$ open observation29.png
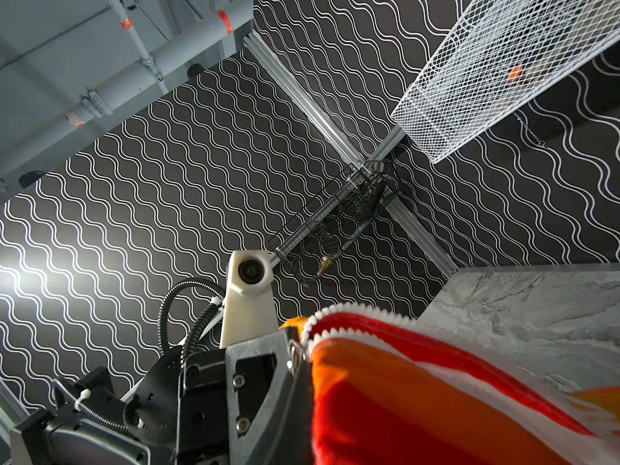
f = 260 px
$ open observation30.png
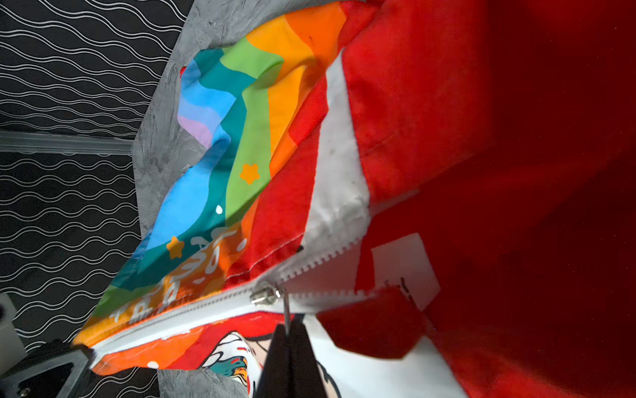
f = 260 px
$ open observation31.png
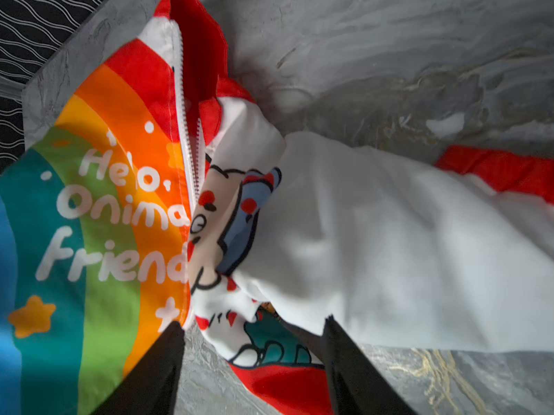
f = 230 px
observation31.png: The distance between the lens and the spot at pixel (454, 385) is 18.3 cm.
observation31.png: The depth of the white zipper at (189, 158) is 17.7 cm.
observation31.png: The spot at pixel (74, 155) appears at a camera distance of 17.3 cm.
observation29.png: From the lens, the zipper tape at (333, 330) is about 10.6 cm away.
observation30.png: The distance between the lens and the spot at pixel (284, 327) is 9.0 cm.
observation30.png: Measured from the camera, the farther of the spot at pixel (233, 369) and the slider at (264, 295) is the spot at pixel (233, 369).
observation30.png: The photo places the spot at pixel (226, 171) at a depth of 20.4 cm.
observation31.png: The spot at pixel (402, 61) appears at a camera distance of 18.6 cm.
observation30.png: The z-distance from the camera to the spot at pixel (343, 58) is 11.1 cm.
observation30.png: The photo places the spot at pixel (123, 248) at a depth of 66.2 cm.
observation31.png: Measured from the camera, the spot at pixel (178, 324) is 8.8 cm away.
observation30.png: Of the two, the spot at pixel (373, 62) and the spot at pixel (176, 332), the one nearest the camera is the spot at pixel (373, 62).
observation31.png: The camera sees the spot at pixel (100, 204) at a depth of 17.1 cm.
